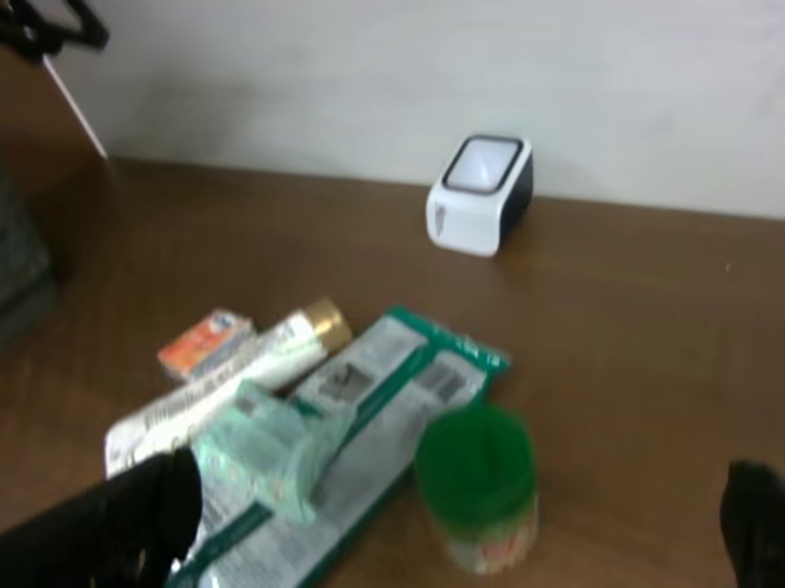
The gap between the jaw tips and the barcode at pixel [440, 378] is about 12.9 in.
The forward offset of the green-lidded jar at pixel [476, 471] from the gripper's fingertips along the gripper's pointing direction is 5.6 in.
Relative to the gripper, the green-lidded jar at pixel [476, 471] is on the right.
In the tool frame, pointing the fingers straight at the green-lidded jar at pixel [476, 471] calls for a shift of 0.5 in to the right and 5.1 in down.
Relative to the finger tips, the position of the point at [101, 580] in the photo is lower.
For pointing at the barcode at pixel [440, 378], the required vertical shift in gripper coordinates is down.
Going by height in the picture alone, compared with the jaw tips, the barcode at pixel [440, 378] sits higher.
